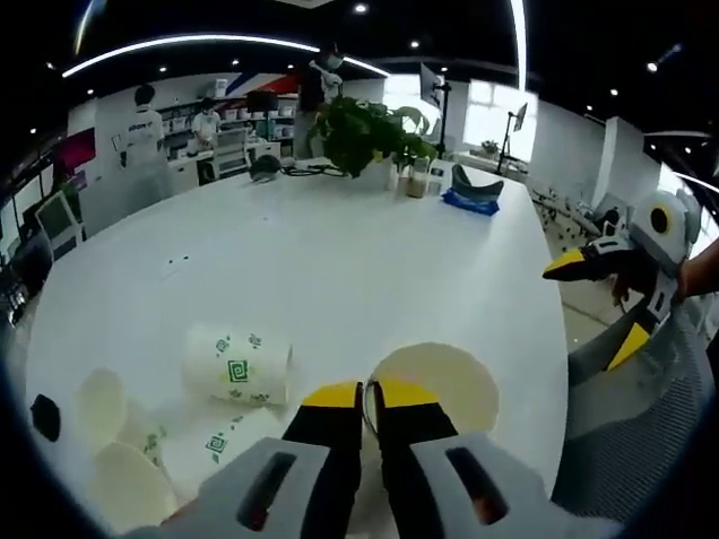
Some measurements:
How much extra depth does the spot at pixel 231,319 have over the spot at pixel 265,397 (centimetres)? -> approx. 11.1 cm
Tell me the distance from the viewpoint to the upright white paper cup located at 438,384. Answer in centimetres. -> approx. 11.8 cm
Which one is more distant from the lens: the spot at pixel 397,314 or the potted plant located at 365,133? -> the potted plant located at 365,133
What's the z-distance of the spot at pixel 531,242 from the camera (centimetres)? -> approx. 49.7 cm
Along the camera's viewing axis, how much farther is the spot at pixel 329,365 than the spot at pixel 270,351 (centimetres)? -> approx. 5.8 cm
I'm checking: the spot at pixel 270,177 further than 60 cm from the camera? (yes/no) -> yes
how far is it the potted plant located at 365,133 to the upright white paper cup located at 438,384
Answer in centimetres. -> approx. 60.3 cm
